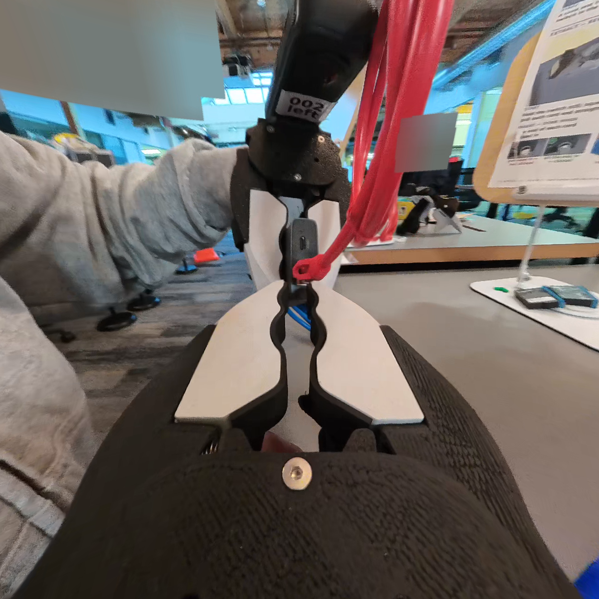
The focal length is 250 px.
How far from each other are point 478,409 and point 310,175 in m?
0.248

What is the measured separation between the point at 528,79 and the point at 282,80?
44.3cm

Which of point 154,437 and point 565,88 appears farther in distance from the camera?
point 565,88

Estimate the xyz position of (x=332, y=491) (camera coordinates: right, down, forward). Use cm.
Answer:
(0.6, 3.6, 4.7)

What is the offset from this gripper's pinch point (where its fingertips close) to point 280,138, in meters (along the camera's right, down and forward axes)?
(-0.014, -0.113, 0.044)

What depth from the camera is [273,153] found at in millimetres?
184

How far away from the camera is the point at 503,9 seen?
4.098 m

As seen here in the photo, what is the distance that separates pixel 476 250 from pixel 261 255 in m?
0.549

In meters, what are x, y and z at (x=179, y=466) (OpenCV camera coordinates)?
(-0.024, 0.034, 0.051)

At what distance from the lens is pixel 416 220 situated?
64.0 centimetres

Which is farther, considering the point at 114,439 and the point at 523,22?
the point at 523,22

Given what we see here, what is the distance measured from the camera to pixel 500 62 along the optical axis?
4.417m

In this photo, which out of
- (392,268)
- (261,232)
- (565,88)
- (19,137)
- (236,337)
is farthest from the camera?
(392,268)

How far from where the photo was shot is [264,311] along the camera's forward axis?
103 mm

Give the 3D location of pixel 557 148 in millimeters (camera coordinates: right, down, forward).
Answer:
(352, -206, 342)

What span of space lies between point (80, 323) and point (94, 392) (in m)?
0.925

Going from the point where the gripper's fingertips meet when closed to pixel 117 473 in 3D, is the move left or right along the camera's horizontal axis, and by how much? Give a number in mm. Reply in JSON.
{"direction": "left", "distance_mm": 38}

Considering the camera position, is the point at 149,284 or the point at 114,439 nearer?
the point at 114,439

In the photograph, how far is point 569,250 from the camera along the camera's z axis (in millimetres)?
537

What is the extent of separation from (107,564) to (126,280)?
0.345 metres

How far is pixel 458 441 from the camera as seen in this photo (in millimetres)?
59

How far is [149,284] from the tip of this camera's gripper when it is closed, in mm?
268

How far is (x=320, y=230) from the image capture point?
0.610ft

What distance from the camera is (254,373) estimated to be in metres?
0.076

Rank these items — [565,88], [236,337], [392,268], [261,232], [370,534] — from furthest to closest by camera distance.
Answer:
[392,268] > [565,88] > [261,232] > [236,337] > [370,534]

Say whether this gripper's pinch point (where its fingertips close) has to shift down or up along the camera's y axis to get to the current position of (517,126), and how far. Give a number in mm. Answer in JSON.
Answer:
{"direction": "up", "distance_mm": 249}

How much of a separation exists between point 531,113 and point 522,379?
38.1 cm
